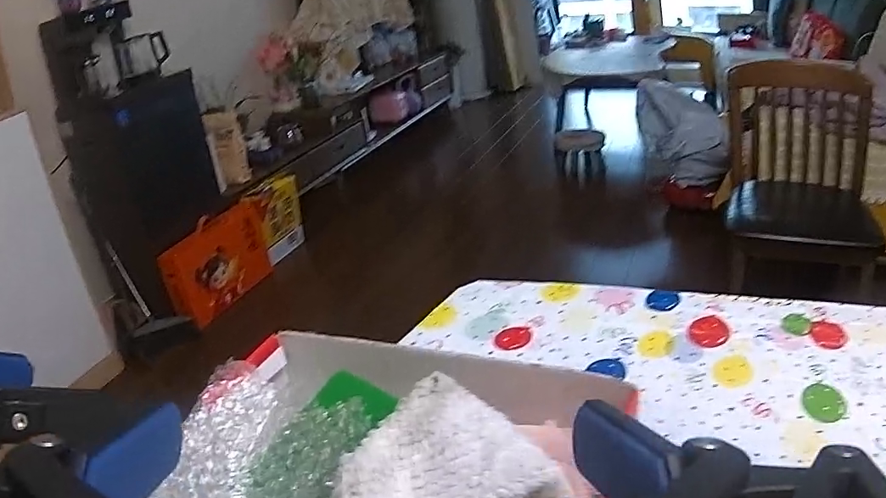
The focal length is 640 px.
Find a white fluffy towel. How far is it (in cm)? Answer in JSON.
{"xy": [437, 478], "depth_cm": 30.3}
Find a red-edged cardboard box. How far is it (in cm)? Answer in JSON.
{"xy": [479, 368], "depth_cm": 41.6}
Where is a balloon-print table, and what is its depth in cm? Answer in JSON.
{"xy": [819, 360], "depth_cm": 47.3}
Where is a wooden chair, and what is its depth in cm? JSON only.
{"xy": [802, 165], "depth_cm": 149.7}
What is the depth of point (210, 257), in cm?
225.4
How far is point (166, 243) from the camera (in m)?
2.19
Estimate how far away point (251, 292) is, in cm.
242.6
